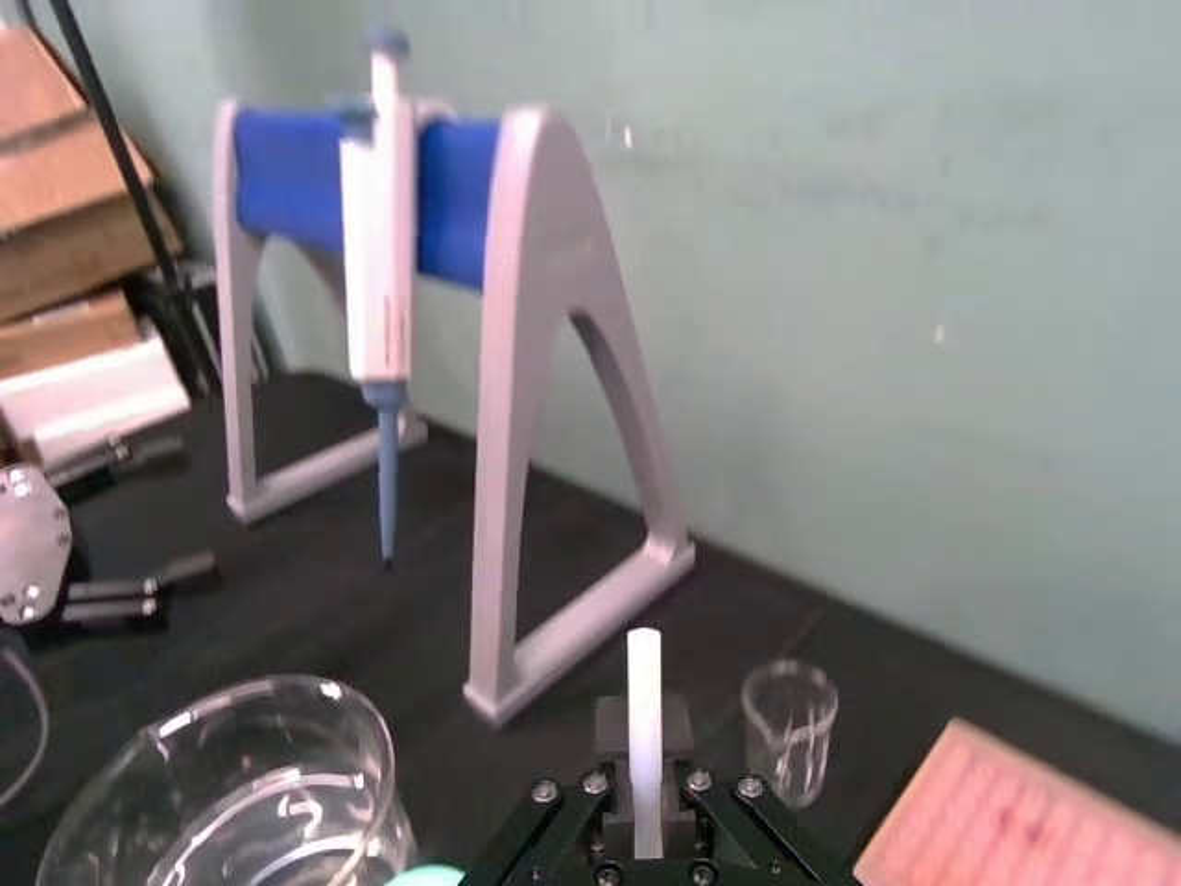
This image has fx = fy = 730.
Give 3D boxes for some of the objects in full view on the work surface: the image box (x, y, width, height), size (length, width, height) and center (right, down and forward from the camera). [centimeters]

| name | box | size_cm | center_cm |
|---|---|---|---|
| small clear cup | [742, 659, 96, 149] | [3.9, 3.8, 5.0] | [8.8, 13.0, 31.8] |

